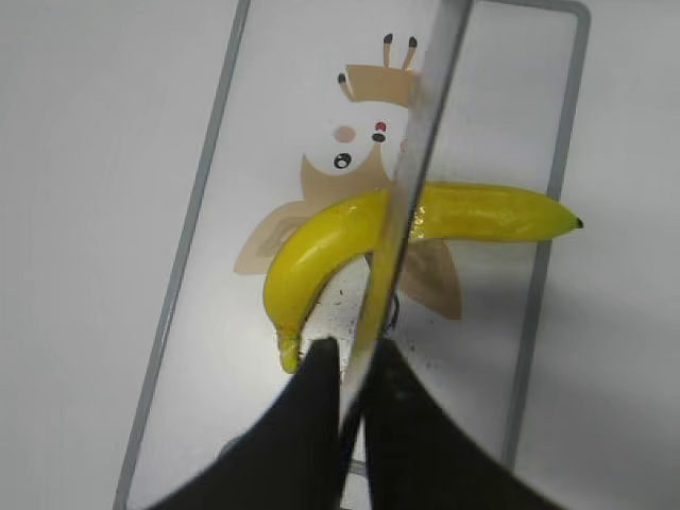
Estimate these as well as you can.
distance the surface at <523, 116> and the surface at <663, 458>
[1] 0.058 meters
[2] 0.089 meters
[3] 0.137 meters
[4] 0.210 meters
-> 4
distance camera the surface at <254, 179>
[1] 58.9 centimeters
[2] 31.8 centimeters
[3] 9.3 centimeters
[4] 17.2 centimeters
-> 2
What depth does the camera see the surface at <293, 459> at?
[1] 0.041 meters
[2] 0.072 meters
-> 2
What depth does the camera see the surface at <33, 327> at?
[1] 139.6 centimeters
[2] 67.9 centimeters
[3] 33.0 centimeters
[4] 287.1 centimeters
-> 3
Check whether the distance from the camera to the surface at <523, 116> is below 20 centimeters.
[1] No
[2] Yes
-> 1
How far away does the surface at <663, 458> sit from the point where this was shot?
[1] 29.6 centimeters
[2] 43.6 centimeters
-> 1
